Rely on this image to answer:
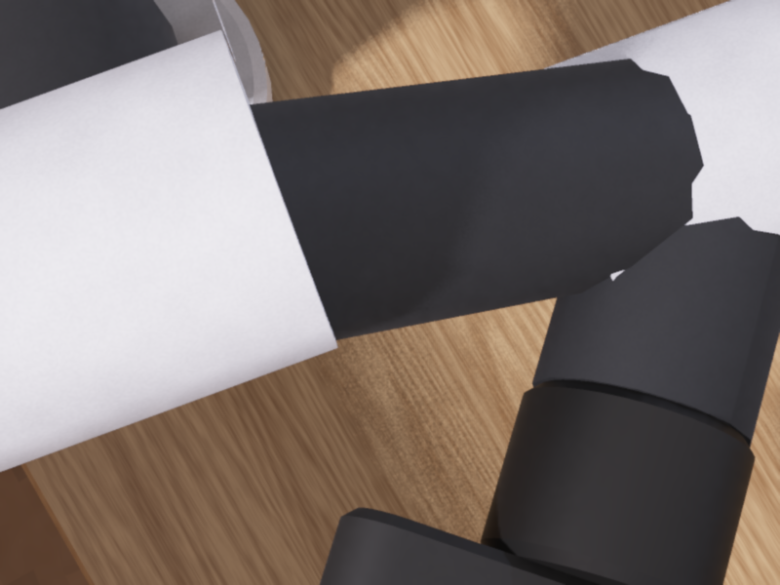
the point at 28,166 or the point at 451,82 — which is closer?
the point at 28,166

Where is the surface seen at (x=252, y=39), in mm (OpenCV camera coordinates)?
(-45, -83, 591)

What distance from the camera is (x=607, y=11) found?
62.5 cm

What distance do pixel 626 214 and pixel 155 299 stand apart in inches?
4.72

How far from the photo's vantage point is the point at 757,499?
2.001 ft

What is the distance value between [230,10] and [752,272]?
0.231 metres

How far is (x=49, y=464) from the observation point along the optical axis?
0.611 metres

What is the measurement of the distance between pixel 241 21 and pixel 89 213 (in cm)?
25.4

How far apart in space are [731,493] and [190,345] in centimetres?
13.8

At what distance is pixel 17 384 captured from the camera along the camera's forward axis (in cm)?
35.2

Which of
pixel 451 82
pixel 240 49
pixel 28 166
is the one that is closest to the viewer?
pixel 28 166

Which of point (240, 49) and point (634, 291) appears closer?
point (634, 291)

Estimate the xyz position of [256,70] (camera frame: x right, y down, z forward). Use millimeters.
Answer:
(-43, -72, 589)

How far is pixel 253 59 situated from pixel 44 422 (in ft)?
0.821

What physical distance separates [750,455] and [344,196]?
0.120 m

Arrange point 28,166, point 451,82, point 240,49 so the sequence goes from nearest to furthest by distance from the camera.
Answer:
point 28,166, point 451,82, point 240,49

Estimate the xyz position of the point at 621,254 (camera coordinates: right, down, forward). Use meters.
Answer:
(0.054, -0.009, 0.421)

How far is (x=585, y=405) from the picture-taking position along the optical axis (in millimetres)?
416

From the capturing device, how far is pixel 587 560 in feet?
1.325

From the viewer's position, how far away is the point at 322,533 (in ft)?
1.999

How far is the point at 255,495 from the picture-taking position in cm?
61.0

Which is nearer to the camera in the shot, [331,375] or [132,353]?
[132,353]

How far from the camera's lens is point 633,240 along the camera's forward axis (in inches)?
16.49
